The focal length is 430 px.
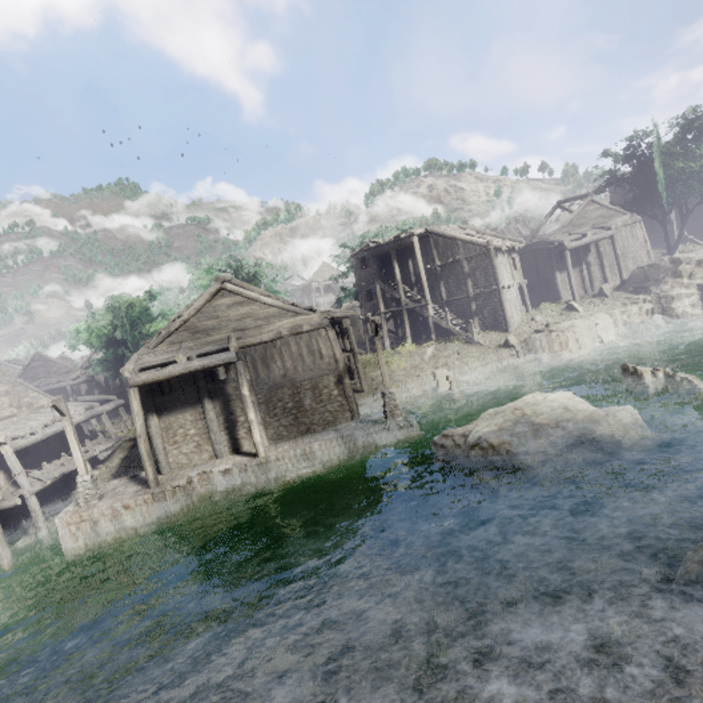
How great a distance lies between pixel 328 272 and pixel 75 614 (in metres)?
70.4

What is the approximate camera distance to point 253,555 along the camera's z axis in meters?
13.1

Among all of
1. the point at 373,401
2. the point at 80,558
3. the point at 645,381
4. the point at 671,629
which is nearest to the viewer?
the point at 671,629

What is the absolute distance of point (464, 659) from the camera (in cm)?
660

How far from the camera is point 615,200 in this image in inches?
2156

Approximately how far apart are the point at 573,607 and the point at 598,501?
4.47 meters

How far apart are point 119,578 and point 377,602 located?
1007cm

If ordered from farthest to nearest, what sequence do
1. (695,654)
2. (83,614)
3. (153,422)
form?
1. (153,422)
2. (83,614)
3. (695,654)

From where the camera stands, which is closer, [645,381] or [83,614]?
[83,614]

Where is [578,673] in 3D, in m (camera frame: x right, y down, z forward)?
(3.16, 4.48, 5.60)

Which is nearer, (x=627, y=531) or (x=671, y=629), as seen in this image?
(x=671, y=629)

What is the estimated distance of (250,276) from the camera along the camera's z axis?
39229 mm

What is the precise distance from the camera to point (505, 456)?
42.4 ft

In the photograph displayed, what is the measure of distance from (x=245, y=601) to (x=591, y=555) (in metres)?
8.26

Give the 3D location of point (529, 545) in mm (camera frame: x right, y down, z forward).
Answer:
(4143, 4511, 9545)

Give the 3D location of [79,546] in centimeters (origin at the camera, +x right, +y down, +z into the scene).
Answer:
(-1109, 800, 1755)

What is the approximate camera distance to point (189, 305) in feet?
68.7

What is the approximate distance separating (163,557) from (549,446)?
44.5ft

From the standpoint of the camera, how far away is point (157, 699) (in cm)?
803

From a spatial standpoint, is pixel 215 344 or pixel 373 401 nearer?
pixel 215 344

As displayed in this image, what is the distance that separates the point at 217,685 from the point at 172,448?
47.5ft

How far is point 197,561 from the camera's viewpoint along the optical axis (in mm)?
13865

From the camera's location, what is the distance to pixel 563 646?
20.3ft
